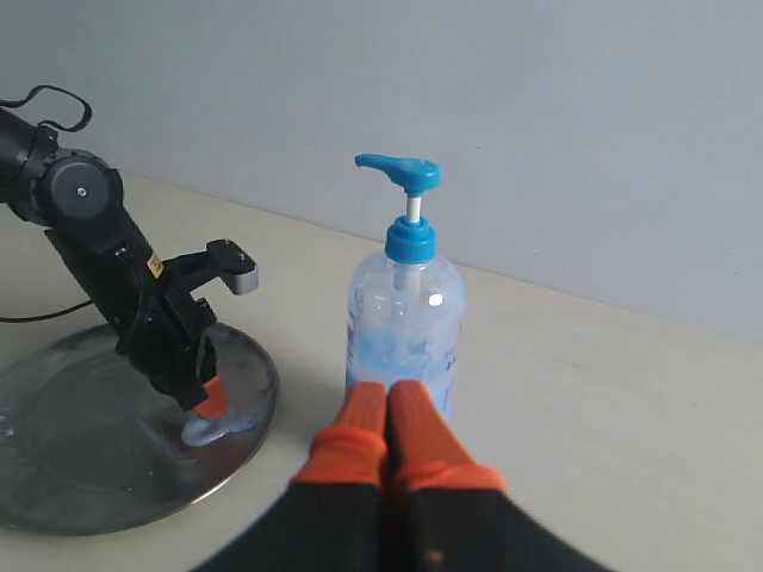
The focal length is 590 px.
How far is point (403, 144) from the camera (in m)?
0.75
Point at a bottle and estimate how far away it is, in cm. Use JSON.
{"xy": [403, 311], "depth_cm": 40.6}
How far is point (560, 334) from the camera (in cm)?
67.3
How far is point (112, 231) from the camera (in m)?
0.40
